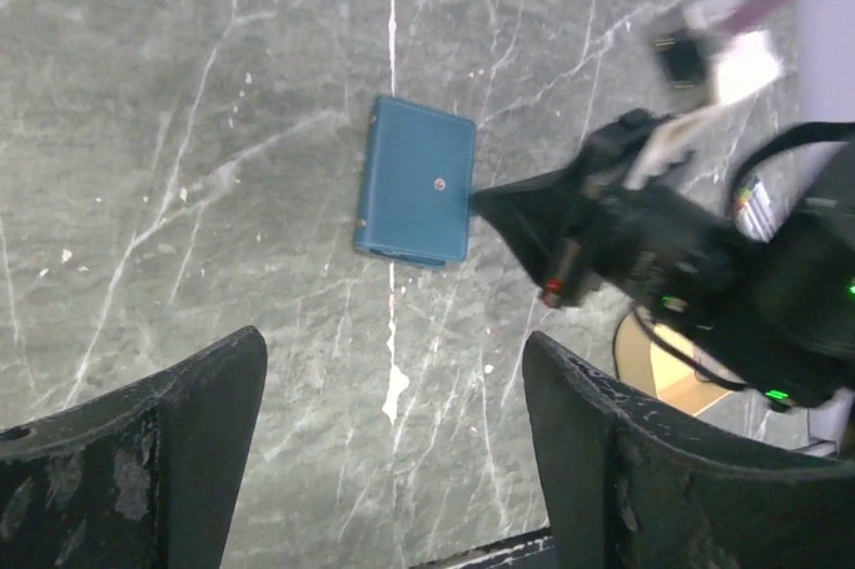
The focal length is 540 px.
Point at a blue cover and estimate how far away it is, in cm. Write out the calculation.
Position in the image: (413, 213)
Edges: (408, 262), (430, 107)
Size in the image = sqrt((430 - 408)**2 + (262 - 107)**2) = 157 px
Actual size ~ 11.0 cm
Distance = focal length * actual size / size in the image = 540 * 11.0 / 157 = 37.8 cm
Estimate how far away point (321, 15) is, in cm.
35.5
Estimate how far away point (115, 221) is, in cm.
29.0
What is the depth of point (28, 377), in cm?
26.7
